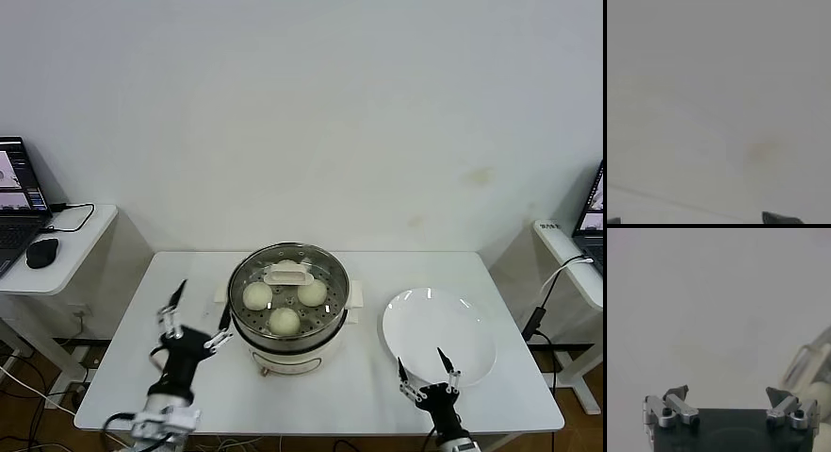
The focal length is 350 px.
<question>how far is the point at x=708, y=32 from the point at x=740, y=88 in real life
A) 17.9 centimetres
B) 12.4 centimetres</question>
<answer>B</answer>
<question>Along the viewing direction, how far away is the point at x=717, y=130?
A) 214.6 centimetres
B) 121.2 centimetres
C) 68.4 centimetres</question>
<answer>C</answer>
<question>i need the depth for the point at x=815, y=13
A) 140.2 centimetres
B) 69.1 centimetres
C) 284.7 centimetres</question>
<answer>B</answer>
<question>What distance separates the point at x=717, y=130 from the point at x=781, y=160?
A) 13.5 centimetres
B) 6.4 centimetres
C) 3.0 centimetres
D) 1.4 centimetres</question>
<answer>A</answer>
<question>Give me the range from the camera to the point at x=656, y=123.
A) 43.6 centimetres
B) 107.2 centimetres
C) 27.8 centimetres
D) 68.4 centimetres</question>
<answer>D</answer>
